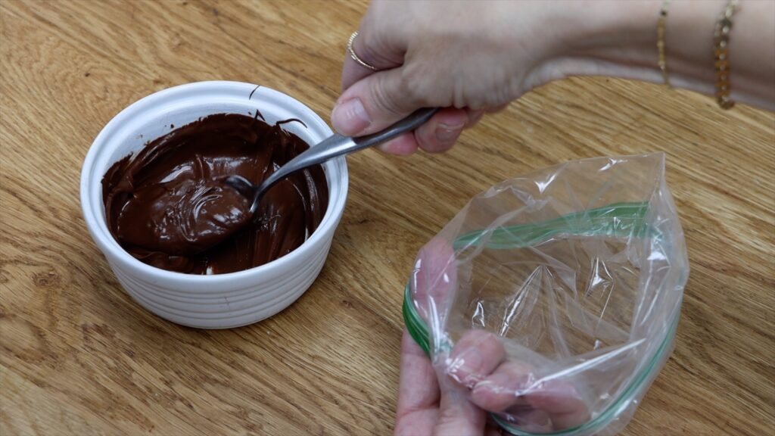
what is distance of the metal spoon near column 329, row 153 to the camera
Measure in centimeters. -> About 41.1 cm.
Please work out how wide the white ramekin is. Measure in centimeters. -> 9.4 cm, roughly.
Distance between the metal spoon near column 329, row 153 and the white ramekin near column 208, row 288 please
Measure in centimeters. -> About 6.7 cm.
